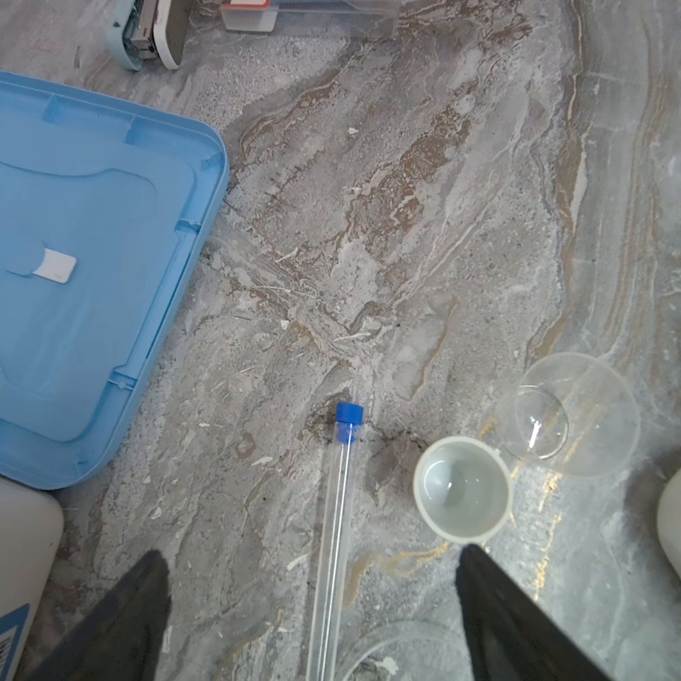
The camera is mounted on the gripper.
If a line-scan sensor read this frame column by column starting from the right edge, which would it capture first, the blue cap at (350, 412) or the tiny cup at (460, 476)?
the tiny cup
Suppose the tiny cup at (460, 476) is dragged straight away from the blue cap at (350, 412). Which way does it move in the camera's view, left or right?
right
